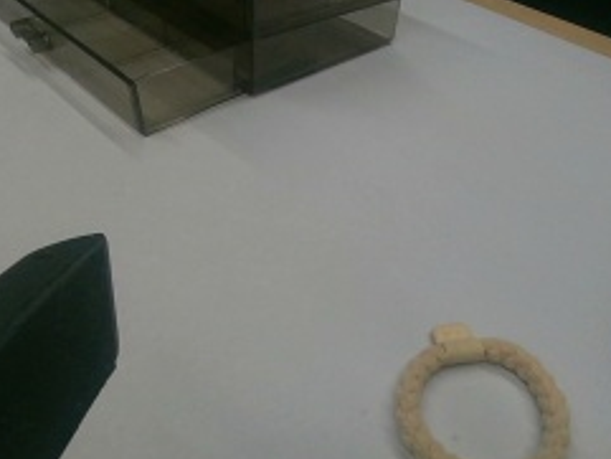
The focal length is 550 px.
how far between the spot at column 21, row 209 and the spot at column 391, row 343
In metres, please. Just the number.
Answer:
0.165
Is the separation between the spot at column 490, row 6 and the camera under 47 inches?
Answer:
yes
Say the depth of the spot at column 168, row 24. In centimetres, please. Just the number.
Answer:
34.7
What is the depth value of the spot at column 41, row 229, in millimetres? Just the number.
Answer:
227
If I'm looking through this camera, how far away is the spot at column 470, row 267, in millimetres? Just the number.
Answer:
232
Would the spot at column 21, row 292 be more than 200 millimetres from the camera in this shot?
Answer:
no
